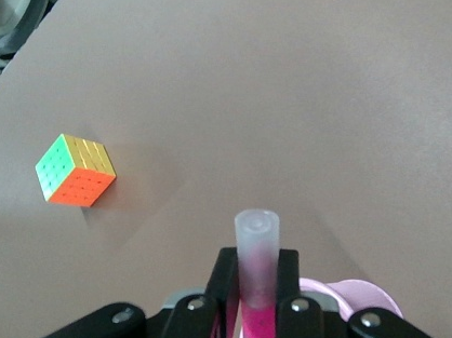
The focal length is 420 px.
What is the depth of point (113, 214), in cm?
51.2
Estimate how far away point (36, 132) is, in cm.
65.1
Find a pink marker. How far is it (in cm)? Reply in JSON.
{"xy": [255, 225], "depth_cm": 14.4}
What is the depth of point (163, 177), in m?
0.484
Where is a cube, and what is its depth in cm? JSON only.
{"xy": [76, 172], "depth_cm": 48.4}
